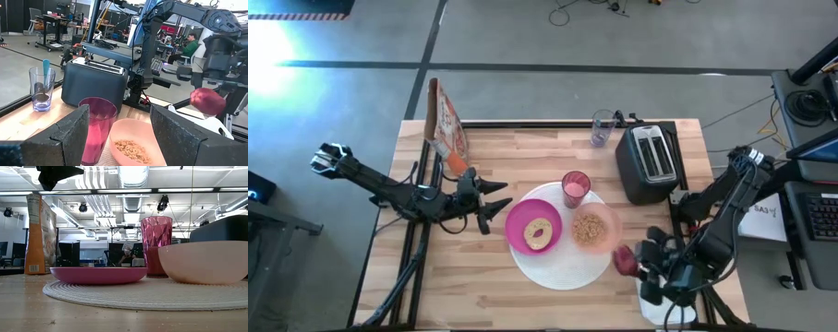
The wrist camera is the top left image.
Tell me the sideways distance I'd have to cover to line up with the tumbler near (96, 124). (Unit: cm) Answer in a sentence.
The left/right displacement of the tumbler near (96, 124) relative to the tool tip is 3.3 centimetres left.
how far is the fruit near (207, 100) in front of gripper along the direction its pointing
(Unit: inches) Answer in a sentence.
Along the gripper's pointing direction, the fruit near (207, 100) lies ahead of the fingertips by 8.4 inches.
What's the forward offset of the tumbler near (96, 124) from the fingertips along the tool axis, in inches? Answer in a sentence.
Along the gripper's pointing direction, the tumbler near (96, 124) lies ahead of the fingertips by 6.6 inches.
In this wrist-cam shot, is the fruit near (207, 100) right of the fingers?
yes
